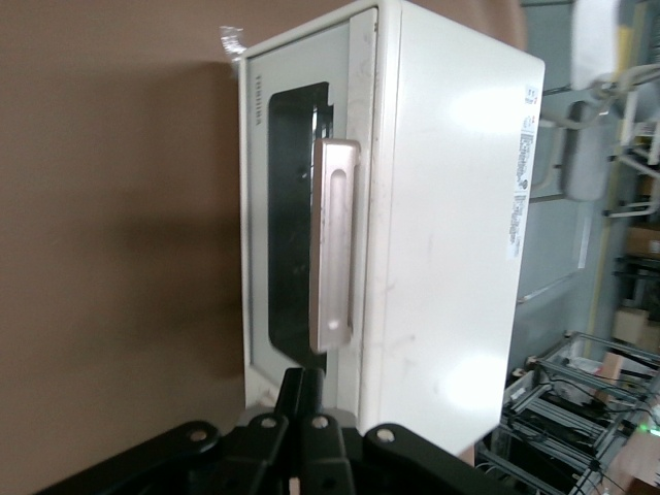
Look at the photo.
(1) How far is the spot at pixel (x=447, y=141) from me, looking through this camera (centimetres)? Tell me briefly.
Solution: It's roughly 27.3 cm from the lens.
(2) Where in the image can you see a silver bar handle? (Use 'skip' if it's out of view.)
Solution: (x=334, y=241)
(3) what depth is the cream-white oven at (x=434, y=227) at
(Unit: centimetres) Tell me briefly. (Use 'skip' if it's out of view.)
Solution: Approximately 28.0 cm.
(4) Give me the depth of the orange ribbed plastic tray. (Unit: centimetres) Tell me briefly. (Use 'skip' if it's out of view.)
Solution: skip
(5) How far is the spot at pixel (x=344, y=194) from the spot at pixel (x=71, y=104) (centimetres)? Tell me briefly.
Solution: Roughly 23.0 cm.
